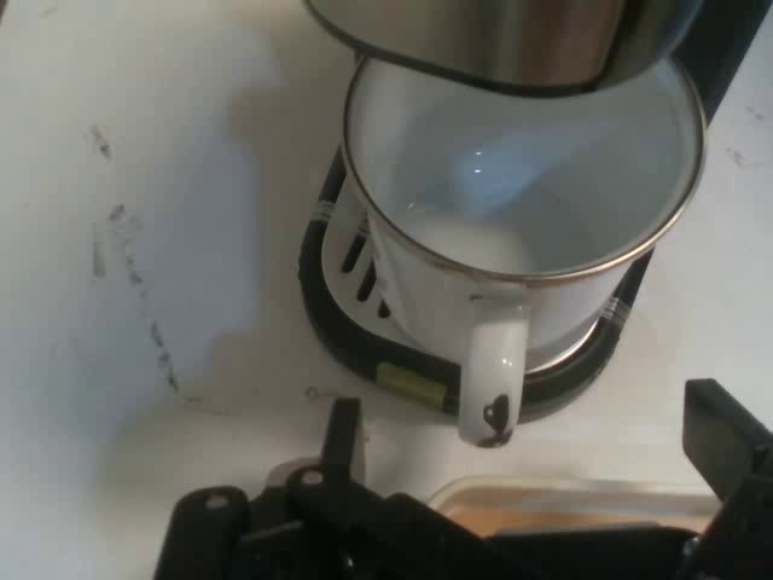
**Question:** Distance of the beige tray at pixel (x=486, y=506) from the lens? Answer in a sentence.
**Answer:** The range from the camera to the beige tray at pixel (x=486, y=506) is 0.232 m.

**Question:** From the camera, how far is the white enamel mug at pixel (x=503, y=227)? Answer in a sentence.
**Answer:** The camera sees the white enamel mug at pixel (x=503, y=227) at a depth of 0.248 m.

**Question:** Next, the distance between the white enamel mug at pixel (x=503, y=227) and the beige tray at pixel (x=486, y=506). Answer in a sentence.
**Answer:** The white enamel mug at pixel (x=503, y=227) and the beige tray at pixel (x=486, y=506) are 0.092 m apart.

